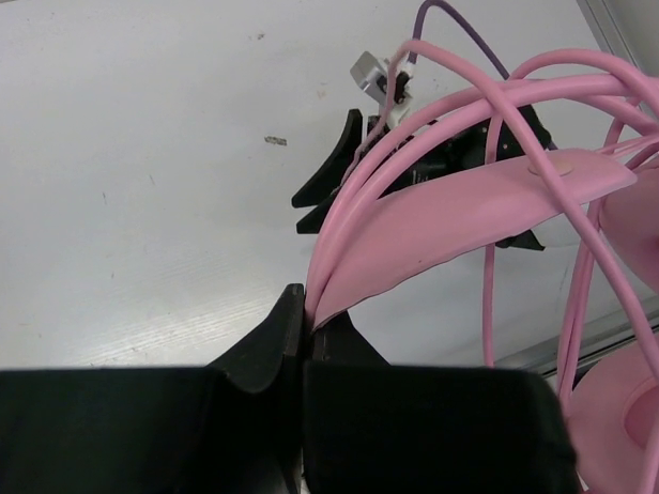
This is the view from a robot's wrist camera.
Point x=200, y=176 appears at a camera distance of 22.5 inches.
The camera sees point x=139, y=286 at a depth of 21.0 inches.
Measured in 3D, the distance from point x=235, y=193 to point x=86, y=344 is 10.5 inches.
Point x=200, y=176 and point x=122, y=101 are 6.1 inches apart.
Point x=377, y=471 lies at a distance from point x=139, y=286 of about 22.1 inches.
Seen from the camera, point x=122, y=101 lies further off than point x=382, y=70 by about 8.9 inches.
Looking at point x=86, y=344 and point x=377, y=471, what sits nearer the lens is point x=377, y=471.
